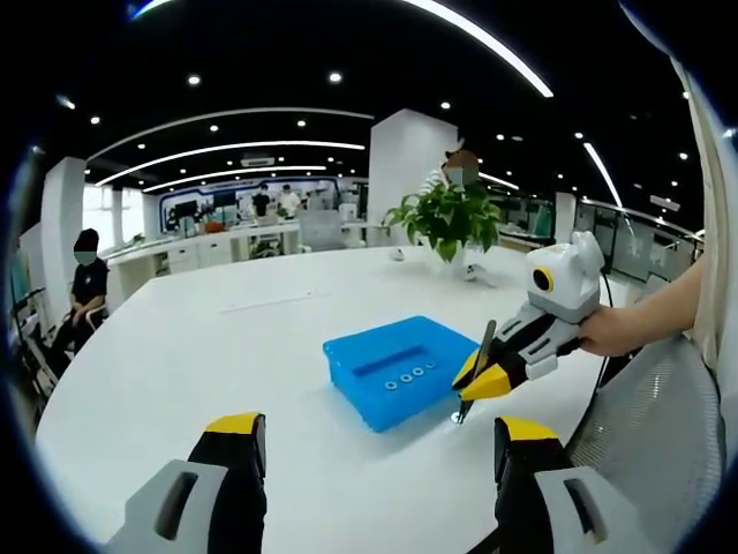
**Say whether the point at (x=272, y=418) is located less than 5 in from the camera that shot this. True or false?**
False

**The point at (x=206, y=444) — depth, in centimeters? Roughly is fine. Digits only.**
6

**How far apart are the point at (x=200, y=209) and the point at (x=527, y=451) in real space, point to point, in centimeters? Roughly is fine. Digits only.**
556

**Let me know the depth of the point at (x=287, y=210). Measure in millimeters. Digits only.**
4082

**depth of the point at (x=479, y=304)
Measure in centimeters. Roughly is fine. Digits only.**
57

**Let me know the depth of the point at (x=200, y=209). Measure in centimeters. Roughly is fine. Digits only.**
368

